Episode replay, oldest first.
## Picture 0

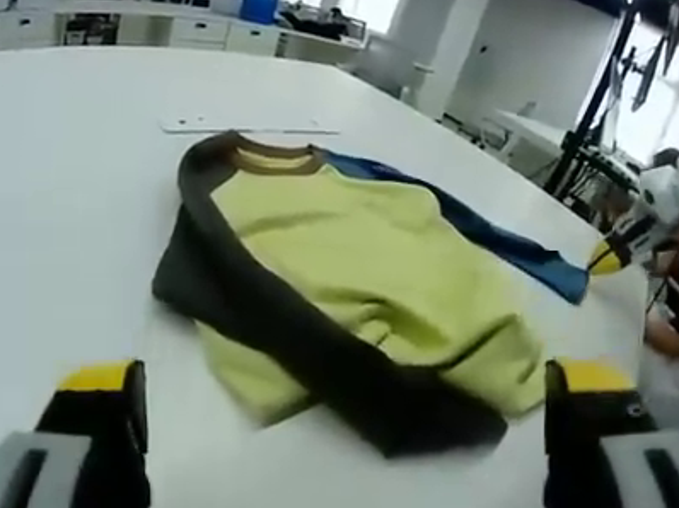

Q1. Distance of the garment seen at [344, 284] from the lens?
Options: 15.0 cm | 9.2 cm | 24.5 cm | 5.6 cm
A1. 24.5 cm

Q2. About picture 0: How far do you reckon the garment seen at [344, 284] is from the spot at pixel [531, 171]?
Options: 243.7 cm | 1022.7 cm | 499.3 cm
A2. 243.7 cm

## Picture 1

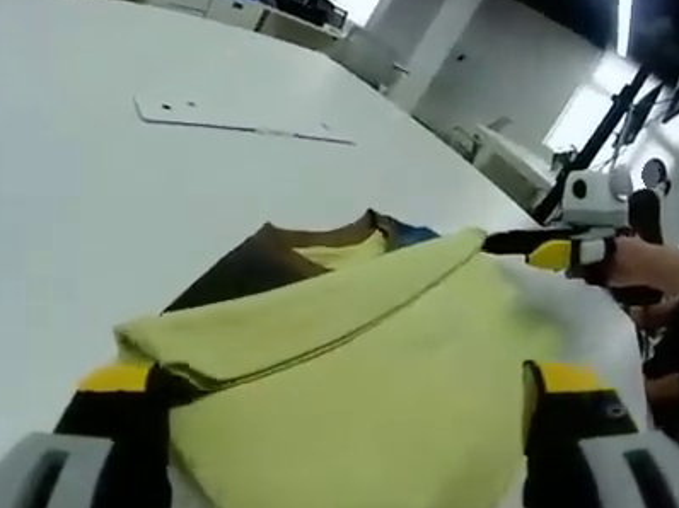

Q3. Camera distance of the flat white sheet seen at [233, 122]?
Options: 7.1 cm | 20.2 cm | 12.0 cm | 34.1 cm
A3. 34.1 cm

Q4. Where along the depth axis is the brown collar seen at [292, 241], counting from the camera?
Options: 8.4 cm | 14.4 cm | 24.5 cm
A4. 24.5 cm

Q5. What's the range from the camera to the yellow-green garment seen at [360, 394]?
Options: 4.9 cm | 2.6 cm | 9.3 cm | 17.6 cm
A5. 17.6 cm

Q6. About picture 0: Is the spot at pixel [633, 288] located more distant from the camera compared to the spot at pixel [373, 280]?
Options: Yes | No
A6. Yes

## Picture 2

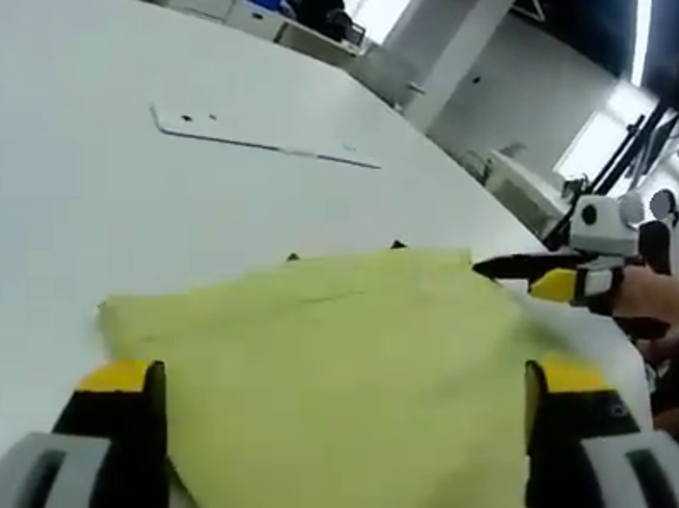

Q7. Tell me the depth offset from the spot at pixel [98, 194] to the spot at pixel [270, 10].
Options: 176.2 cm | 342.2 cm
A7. 176.2 cm

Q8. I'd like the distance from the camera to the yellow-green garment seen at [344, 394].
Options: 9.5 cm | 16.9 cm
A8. 16.9 cm

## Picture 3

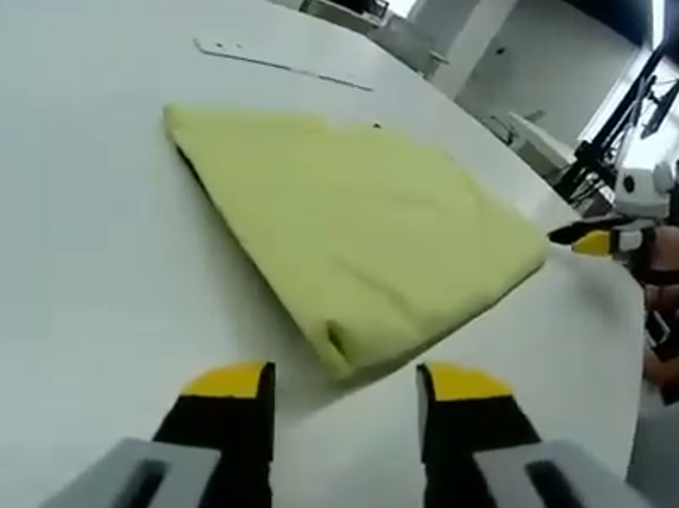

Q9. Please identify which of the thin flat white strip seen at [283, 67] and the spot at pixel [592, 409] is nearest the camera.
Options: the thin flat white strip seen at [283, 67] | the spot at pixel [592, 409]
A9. the spot at pixel [592, 409]

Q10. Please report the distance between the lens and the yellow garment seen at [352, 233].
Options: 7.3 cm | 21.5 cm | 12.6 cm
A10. 21.5 cm

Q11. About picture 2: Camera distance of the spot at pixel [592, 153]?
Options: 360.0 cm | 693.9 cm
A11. 360.0 cm

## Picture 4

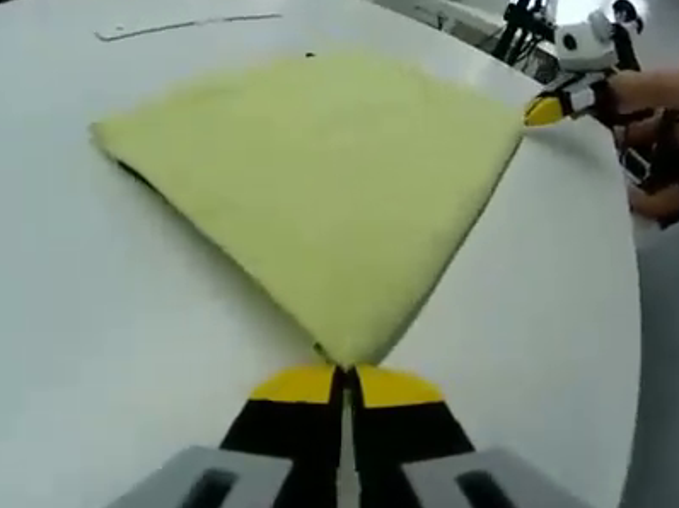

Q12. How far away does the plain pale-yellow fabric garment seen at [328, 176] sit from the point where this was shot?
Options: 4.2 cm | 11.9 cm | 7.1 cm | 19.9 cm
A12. 19.9 cm

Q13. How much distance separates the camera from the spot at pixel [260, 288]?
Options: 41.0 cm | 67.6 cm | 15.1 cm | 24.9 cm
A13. 15.1 cm

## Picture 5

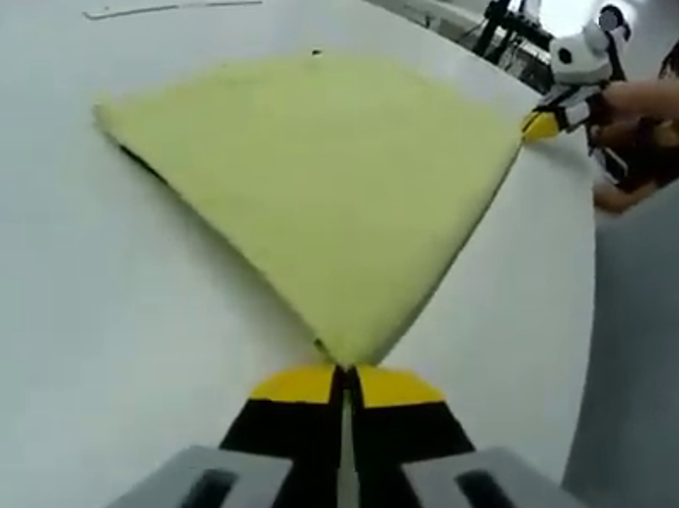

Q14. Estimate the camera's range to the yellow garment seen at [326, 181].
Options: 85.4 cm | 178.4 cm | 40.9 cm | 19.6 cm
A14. 19.6 cm

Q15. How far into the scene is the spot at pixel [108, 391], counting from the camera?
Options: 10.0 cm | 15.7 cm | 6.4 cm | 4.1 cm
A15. 10.0 cm

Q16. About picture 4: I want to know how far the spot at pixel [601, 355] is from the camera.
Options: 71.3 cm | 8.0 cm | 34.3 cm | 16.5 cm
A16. 16.5 cm

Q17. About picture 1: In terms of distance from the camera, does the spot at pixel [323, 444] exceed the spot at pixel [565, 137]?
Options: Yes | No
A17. No

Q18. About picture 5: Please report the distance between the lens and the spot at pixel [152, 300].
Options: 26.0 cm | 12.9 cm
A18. 12.9 cm

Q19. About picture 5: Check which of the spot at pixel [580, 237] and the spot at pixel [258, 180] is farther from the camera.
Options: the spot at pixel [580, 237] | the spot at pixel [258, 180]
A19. the spot at pixel [580, 237]

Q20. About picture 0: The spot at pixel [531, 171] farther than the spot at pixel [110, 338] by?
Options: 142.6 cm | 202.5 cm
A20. 202.5 cm

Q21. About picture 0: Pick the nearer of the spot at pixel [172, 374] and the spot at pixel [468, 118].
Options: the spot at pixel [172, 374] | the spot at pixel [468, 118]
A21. the spot at pixel [172, 374]

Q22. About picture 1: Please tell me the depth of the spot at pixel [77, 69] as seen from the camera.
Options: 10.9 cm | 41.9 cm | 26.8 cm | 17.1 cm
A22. 26.8 cm

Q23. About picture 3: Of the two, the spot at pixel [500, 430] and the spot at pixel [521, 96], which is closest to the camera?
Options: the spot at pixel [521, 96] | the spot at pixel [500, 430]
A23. the spot at pixel [500, 430]

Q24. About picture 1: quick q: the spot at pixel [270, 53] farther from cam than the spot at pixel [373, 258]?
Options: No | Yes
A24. Yes

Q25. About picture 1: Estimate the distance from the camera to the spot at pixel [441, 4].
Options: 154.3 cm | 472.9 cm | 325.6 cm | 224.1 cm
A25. 325.6 cm

